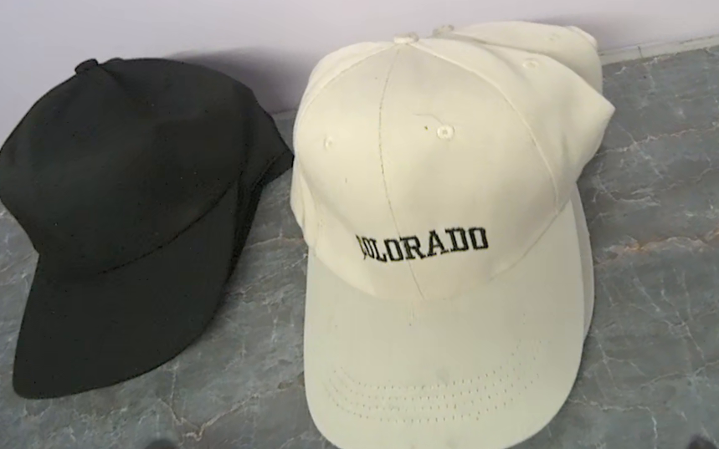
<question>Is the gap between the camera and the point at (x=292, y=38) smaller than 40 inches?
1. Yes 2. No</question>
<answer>1.</answer>
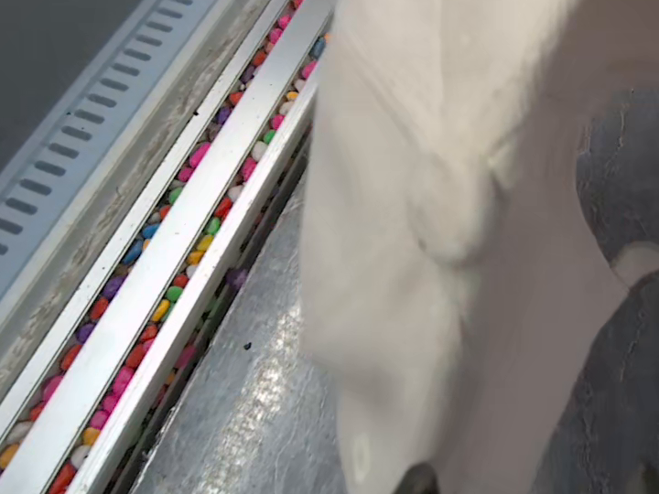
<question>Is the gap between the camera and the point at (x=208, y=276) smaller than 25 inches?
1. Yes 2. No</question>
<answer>1.</answer>
